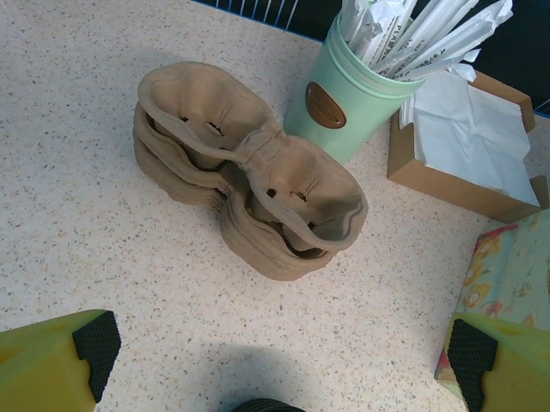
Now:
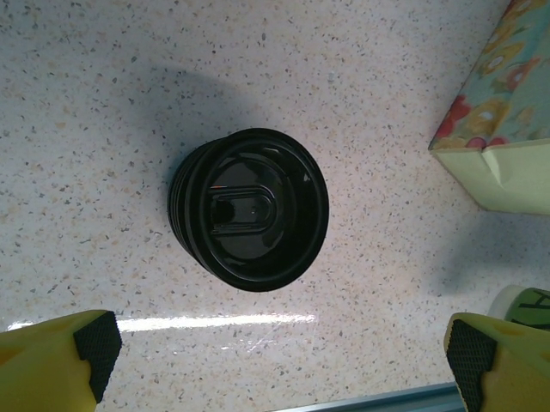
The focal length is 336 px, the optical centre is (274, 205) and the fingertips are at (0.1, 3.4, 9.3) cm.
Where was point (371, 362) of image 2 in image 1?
out of view
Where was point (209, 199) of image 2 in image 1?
out of view
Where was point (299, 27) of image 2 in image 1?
[307, 295]
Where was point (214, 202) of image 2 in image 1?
out of view
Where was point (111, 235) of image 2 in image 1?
out of view
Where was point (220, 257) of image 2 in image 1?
out of view
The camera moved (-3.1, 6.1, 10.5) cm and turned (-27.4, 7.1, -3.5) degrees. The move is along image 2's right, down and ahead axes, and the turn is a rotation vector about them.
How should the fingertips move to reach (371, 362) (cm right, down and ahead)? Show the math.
In image 1: out of view, so can't triangulate
Estimated depth ≈ 31.8 cm
Right of the camera ≈ 9.3 cm
Down from the camera ≈ 15.0 cm
Offset = (right, down, depth) − fingertips = (9.3, 15.0, 31.8) − (0.1, 3.4, 9.3) = (9.2, 11.6, 22.5) cm
If I closed now, would that point be between the fingertips? no
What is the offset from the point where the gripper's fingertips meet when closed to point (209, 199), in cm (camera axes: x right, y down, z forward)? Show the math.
In image 1: out of view, so can't triangulate
Estimated depth ≈ 18.2 cm
Right of the camera = (x − centre x) × depth ÷ focal length = (209 − 274) × 18.2 ÷ 336 = -3.5 cm
Down from the camera = (y − centre y) × depth ÷ focal length = (199 − 205) × 18.2 ÷ 336 = -0.3 cm
Offset = (right, down, depth) − fingertips = (-3.5, -0.3, 18.2) − (0.1, 3.4, 9.3) = (-3.6, -3.7, 8.9) cm
If I closed now, would that point be between the fingertips? no
